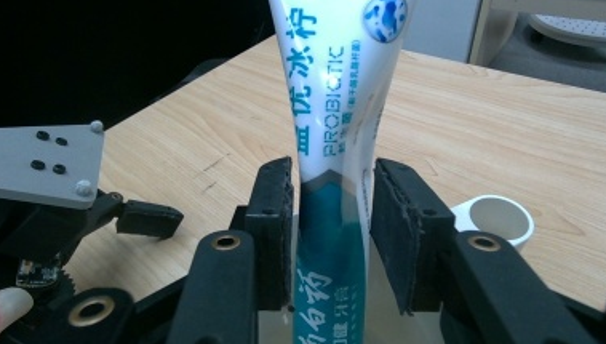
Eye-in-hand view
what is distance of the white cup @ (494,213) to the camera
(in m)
0.132 metres
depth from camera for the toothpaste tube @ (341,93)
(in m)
0.075 metres
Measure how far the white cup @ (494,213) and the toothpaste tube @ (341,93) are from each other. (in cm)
9.2 centimetres
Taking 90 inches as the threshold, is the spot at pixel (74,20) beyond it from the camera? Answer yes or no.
no
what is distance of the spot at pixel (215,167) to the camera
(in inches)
12.4 inches
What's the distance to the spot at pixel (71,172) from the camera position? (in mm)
140 millimetres
